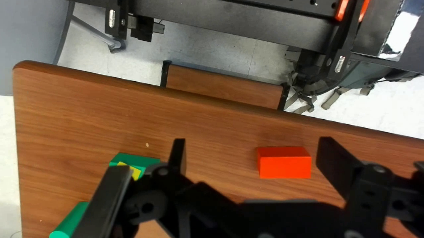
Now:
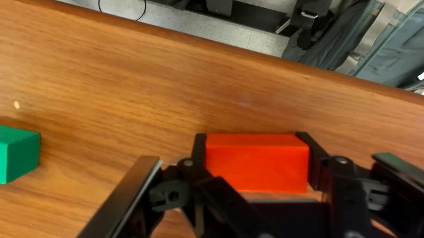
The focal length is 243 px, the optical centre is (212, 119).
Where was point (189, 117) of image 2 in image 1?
[241, 147]
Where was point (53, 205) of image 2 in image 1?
hidden
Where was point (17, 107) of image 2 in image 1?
[147, 146]
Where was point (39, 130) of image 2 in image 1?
[159, 157]
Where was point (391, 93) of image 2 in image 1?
[349, 131]
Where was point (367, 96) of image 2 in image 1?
[336, 134]
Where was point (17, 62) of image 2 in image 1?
[148, 123]
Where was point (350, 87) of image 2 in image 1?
[327, 130]
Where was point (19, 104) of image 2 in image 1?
[149, 145]
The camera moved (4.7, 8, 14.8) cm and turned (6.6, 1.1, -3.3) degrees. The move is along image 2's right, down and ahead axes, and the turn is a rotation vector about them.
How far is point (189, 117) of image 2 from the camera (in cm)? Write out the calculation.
In image 1: (241, 147)
Lens distortion: small
Without the rotation = (241, 147) rotated by (-6.6, -1.1, 3.3) degrees = (234, 177)
Shift in y = 177 - 117 = 60 px
Pixels from centre = 177 - 119 = 58 px
Depth = (focal length * move down - pixels from centre * move ahead) / shift = (243 * 8 - 58 * 14.8) / 60 = (1944 - 858.4) / 60 = 1085.6 / 60 = 18.1 cm
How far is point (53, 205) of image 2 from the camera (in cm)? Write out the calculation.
In image 1: hidden, so can't triangulate
Depth: about 19.7 cm
